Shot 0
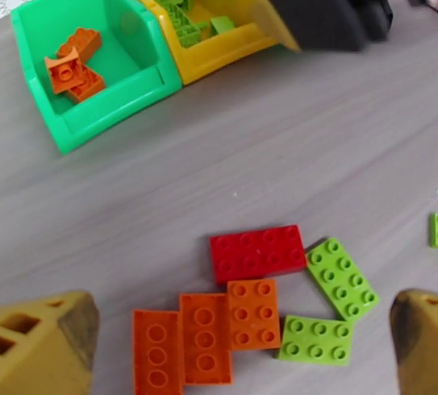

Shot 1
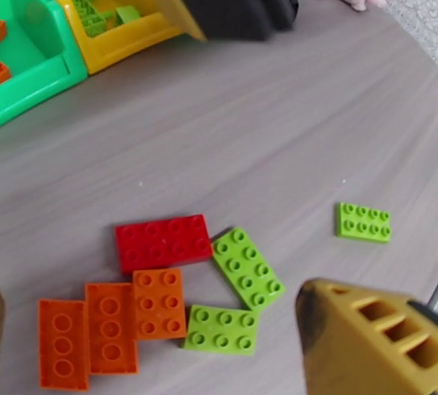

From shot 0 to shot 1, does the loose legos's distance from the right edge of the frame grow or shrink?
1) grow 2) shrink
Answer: 1)
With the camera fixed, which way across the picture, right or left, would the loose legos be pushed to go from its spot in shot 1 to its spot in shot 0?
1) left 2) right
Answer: 2)
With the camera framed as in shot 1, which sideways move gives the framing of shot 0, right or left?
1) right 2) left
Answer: 2)
